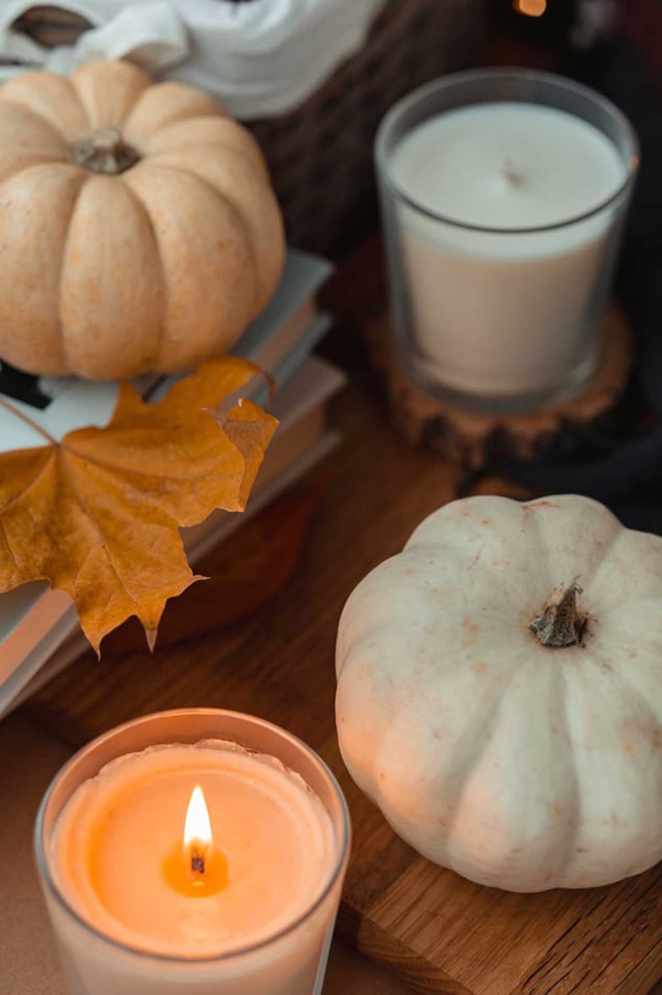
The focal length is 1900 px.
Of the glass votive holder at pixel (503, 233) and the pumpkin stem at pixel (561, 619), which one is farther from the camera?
glass votive holder
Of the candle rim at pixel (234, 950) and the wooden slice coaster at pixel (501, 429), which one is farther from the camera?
wooden slice coaster
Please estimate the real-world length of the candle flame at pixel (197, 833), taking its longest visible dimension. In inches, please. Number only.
1
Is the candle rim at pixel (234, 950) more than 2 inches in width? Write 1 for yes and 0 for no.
1
